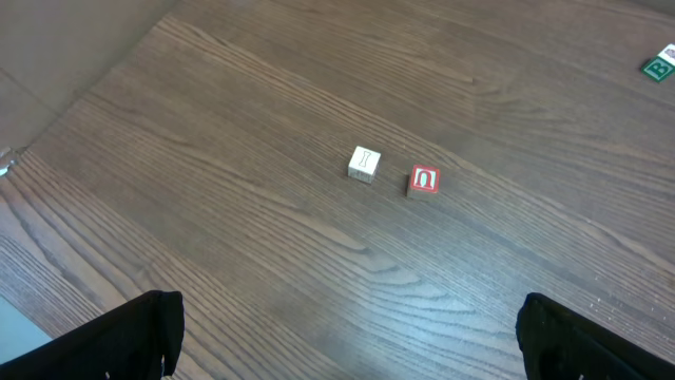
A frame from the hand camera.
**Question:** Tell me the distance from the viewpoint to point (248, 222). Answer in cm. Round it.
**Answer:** 41 cm

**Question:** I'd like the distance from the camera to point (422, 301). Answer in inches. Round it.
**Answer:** 15 in

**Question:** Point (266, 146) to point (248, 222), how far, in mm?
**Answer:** 103 mm

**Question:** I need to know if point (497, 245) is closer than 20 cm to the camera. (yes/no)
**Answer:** No

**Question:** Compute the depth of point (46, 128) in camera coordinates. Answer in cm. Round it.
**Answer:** 46 cm

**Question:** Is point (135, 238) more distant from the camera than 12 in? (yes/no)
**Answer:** Yes

